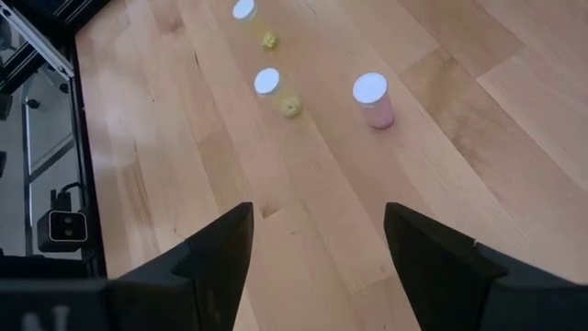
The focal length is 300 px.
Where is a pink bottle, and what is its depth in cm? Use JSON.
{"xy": [370, 86], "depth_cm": 23.0}
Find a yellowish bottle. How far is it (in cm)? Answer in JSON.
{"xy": [270, 88], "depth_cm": 27.0}
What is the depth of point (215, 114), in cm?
37.5
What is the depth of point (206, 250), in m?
0.069
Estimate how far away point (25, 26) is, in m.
0.526
